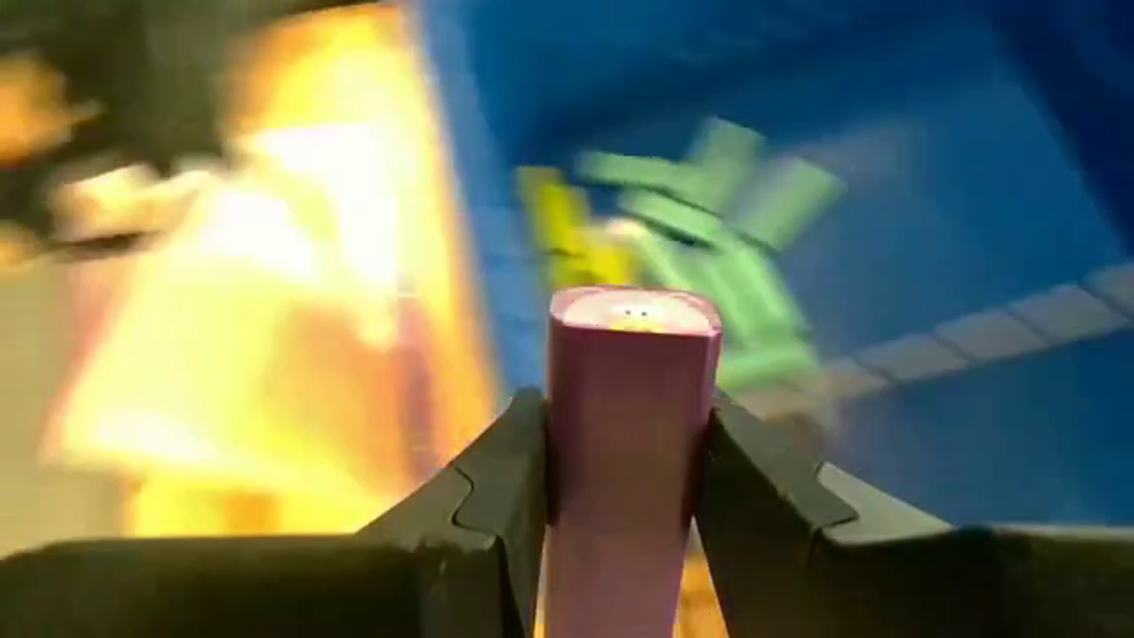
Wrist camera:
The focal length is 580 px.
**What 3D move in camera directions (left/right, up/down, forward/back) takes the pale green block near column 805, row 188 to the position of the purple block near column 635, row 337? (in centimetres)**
17.3 centimetres left, then 10.4 centimetres down, then 35.5 centimetres back

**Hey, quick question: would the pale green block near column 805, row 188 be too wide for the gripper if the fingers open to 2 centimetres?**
yes

